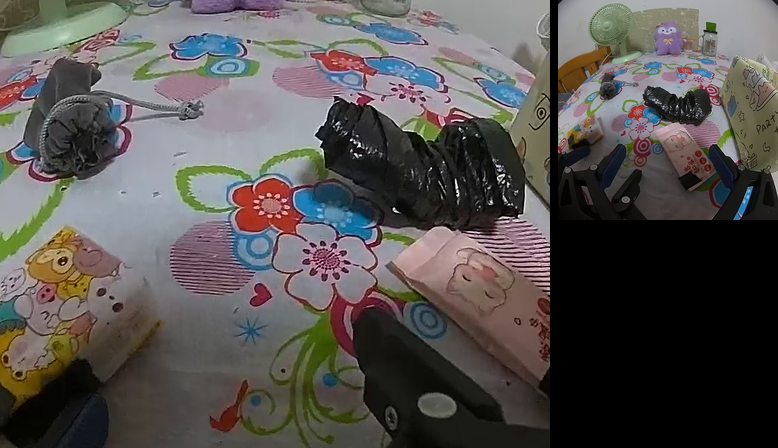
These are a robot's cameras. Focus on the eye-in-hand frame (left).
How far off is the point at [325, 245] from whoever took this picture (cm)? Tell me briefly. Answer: The depth of the point at [325, 245] is 16 cm.
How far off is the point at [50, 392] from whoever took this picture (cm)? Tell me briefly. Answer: The depth of the point at [50, 392] is 9 cm.
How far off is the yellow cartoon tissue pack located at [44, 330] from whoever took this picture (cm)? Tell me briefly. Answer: The depth of the yellow cartoon tissue pack located at [44, 330] is 10 cm.
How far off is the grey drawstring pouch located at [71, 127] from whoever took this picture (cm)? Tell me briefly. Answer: The depth of the grey drawstring pouch located at [71, 127] is 18 cm.
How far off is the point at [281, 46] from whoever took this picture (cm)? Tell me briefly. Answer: The depth of the point at [281, 46] is 35 cm.
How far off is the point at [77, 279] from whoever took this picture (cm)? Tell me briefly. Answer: The depth of the point at [77, 279] is 11 cm.
